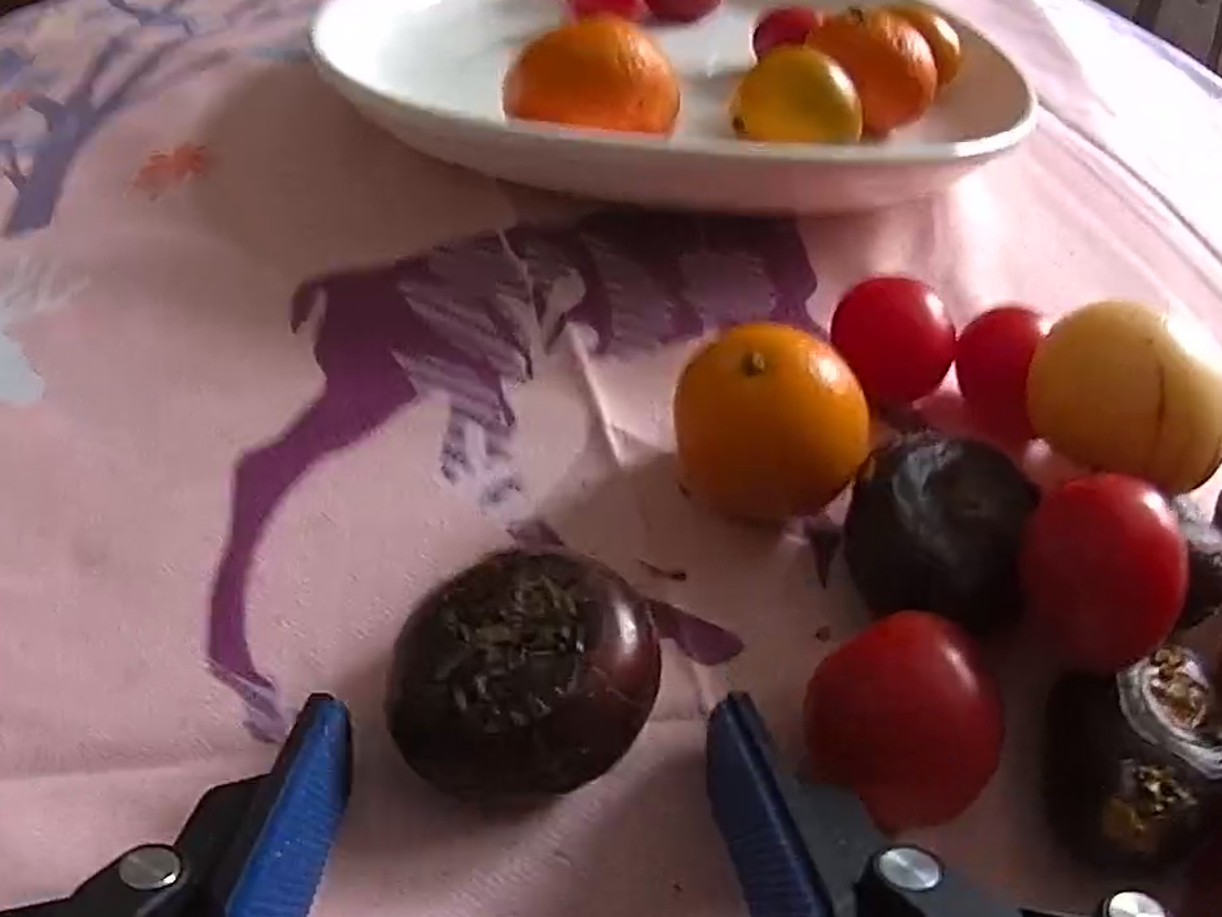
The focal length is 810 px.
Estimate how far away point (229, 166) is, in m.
0.246
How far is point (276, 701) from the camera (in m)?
0.134
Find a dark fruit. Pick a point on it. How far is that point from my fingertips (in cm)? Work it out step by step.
Where the fingertips would meet: pixel (525, 724), depth ≈ 13.1 cm
Dark fruit: pixel (521, 691), depth ≈ 11.0 cm
Forward = object depth - fingertip depth = 11.0 - 13.1 = -2.1 cm
Right of the fingertips ≈ 0.0 cm
Down from the fingertips ≈ -1.0 cm
Total distance = √(forward² + right² + down²) = √((-2.1)² + 0.0² + (-1.0)²) = 2.3 cm
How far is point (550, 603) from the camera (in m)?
0.116
